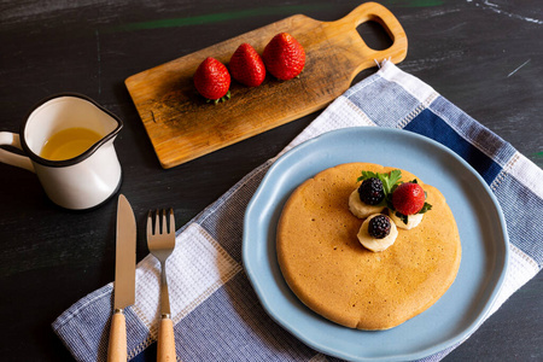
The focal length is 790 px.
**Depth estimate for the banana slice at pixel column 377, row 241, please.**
0.699 metres

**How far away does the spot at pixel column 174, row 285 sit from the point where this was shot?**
0.717 metres

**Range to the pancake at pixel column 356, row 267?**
0.700 metres

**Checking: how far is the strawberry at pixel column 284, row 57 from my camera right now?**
0.813 metres

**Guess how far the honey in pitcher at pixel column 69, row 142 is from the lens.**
0.753 metres

